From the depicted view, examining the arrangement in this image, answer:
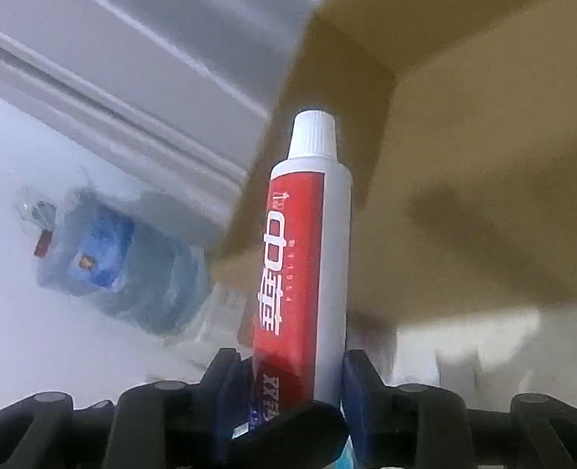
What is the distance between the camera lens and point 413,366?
34.8 cm

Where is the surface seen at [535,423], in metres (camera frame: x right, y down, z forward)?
(0.039, 0.030, 0.076)

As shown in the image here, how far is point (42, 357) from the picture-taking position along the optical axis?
4.224 ft

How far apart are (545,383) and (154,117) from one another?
2.532ft

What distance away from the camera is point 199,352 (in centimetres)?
141.9

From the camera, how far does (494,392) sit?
27.8 cm

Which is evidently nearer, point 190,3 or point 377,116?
point 377,116

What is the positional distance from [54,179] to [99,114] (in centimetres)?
50.4

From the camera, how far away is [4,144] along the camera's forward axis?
1262 millimetres

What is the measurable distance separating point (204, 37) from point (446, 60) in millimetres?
348

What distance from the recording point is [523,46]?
0.380m

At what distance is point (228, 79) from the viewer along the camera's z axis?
70.4 cm

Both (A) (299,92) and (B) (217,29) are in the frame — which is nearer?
(A) (299,92)

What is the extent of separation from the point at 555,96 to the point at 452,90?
0.121 m

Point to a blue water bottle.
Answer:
(119, 266)

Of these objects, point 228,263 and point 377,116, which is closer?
point 228,263

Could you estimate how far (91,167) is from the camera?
4.559 feet

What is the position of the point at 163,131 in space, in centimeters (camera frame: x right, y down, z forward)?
(-21.5, -17.7, 90.4)
